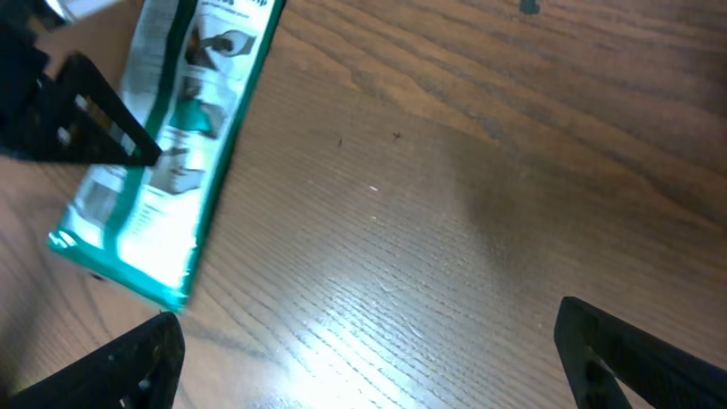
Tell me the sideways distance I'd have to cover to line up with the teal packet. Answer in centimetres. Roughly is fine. Left 18 cm
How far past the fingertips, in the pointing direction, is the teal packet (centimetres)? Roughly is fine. 18 cm
